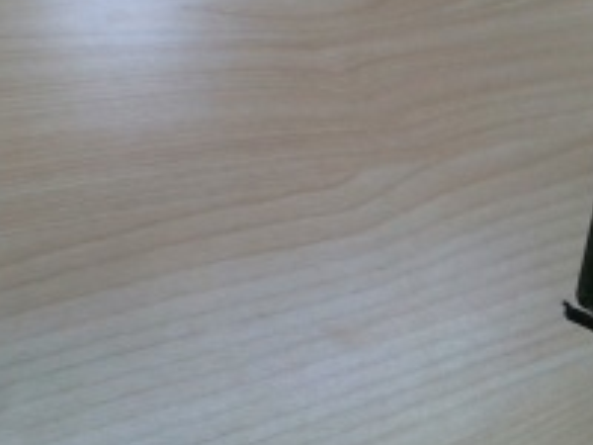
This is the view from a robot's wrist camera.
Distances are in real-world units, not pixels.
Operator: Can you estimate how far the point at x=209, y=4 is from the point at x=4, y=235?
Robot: About 133mm, straight-line.
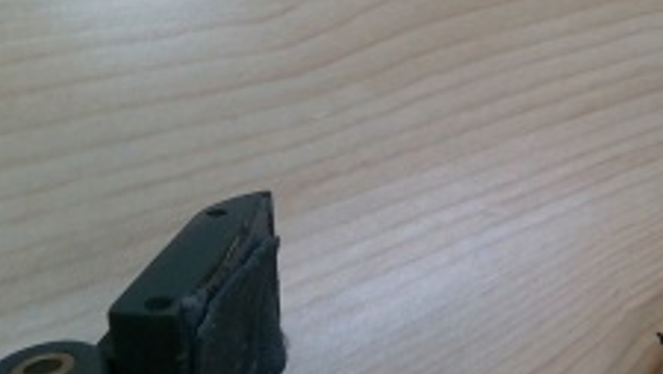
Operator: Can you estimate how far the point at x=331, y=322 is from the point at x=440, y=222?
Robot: About 35mm, straight-line.
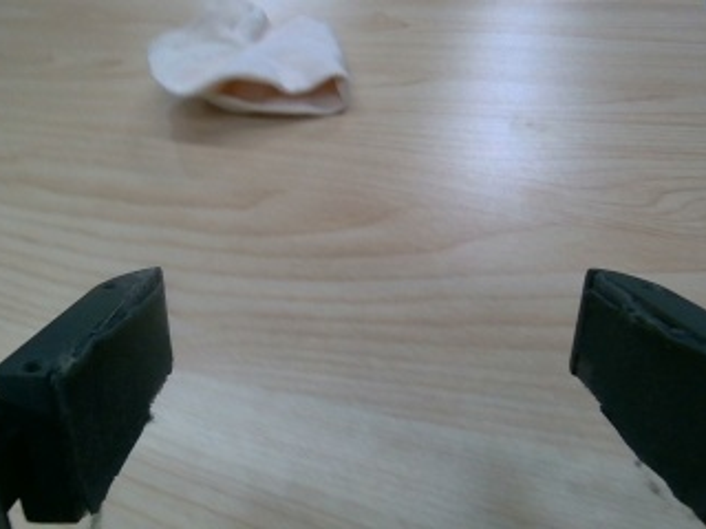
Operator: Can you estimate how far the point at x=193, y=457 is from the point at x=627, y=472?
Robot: About 114mm, straight-line.
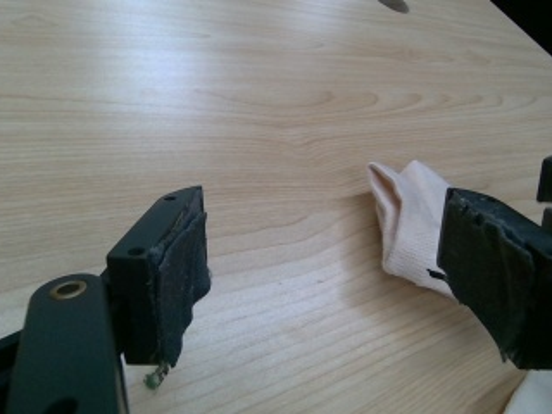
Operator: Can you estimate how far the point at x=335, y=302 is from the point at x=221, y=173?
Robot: About 84mm, straight-line.
